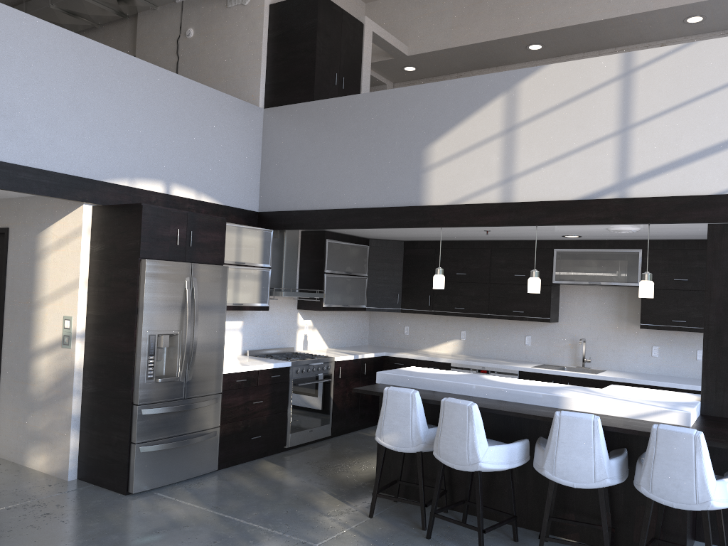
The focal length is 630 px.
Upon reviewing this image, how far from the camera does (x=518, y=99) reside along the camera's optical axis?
17.0ft

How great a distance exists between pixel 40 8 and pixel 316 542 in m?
7.40

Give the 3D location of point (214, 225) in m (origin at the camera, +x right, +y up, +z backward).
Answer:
(-1.27, 0.49, -5.33)

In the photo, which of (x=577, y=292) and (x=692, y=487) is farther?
(x=577, y=292)

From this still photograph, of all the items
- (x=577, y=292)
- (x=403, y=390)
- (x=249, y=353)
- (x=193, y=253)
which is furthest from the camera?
(x=577, y=292)

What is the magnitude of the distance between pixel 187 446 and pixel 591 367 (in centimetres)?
437

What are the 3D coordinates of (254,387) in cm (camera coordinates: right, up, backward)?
(-100, -95, -576)

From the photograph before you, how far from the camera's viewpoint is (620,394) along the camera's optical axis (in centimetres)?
453

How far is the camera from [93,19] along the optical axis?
317 inches

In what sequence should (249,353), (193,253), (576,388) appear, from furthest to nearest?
(249,353) → (193,253) → (576,388)

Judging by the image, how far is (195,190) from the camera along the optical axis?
595cm

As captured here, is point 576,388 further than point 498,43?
No

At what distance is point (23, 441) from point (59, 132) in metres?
2.61

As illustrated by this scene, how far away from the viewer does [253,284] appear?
615 centimetres

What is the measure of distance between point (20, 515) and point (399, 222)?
3.67 m

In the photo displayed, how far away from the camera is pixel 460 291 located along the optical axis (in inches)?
297

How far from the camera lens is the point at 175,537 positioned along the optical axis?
396 centimetres

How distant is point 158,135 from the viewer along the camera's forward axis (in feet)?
18.3

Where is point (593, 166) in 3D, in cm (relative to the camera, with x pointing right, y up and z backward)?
(176, 89, -483)

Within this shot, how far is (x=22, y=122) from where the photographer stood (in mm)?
4562

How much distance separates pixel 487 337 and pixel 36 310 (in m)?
4.90

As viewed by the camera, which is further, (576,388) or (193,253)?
(193,253)

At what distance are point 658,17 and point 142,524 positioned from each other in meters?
6.72
